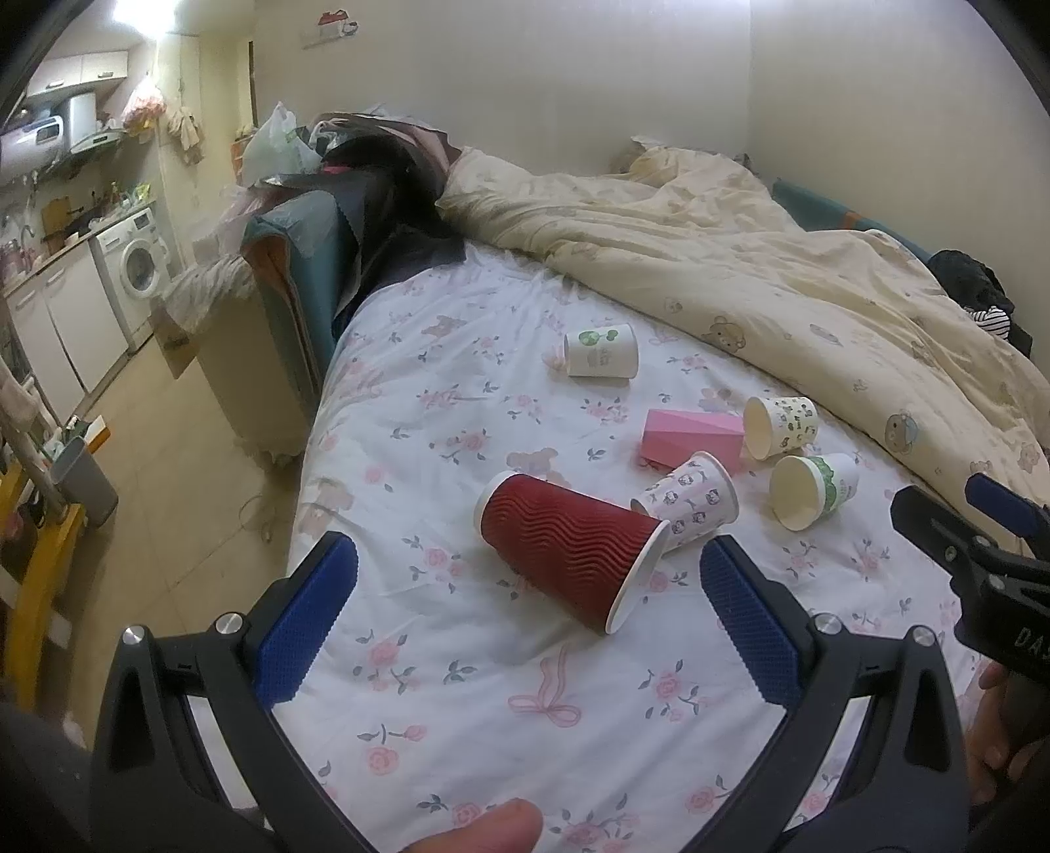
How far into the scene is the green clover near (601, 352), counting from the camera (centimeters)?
approx. 44.8 cm
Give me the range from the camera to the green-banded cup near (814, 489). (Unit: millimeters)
approx. 280 mm
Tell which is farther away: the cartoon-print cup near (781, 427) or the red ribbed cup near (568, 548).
the cartoon-print cup
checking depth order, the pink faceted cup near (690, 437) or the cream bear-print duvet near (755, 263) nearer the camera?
the pink faceted cup
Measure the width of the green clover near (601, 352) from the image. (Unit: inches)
approx. 2.3 in
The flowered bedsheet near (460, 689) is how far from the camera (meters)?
approx. 0.219 m
